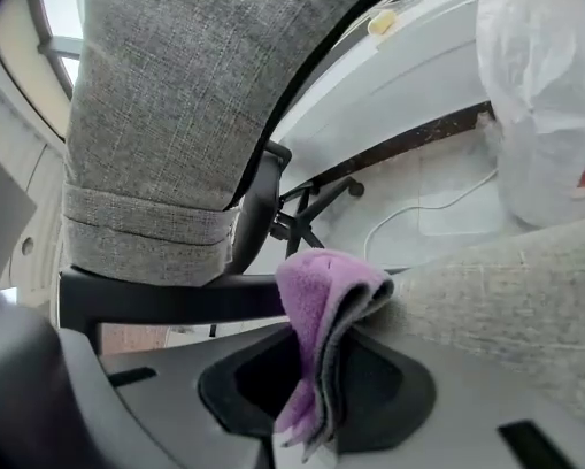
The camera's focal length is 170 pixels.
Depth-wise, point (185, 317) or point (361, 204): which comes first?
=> Point (185, 317).
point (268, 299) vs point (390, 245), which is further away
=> Point (390, 245).
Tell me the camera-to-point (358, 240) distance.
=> Around 71.9 centimetres.
